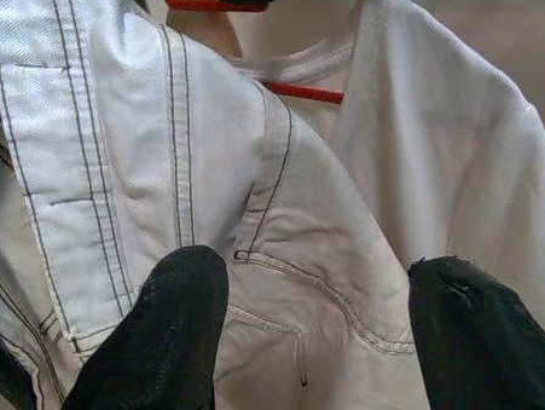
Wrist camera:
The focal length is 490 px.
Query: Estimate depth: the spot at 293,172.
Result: 21.7cm
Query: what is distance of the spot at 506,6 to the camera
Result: 32.4cm
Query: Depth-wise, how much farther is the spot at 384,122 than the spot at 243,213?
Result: 5.9cm
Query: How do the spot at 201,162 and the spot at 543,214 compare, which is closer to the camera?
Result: the spot at 201,162
